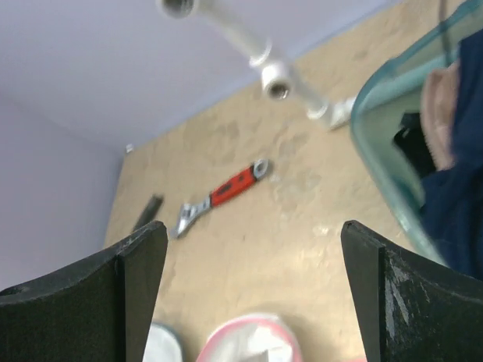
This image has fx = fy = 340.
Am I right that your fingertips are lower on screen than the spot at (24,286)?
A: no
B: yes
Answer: A
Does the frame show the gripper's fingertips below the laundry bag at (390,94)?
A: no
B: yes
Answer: B
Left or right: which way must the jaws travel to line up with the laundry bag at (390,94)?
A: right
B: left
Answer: A
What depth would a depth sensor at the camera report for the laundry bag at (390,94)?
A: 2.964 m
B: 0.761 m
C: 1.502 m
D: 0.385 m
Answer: D
